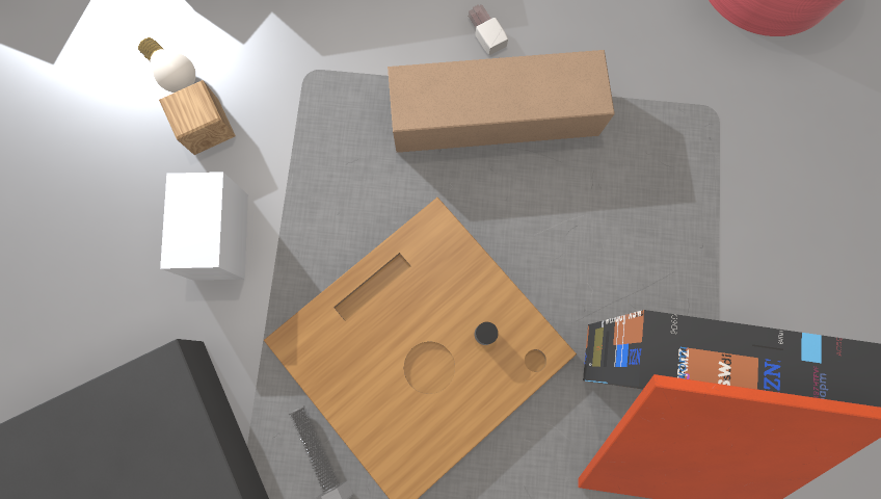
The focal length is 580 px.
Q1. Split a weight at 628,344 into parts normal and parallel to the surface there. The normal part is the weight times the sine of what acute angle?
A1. around 0 degrees

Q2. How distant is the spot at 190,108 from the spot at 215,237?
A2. around 9.9 centimetres

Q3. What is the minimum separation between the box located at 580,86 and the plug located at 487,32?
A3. around 2.4 centimetres

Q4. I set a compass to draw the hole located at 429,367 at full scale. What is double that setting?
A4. around 3.4 centimetres

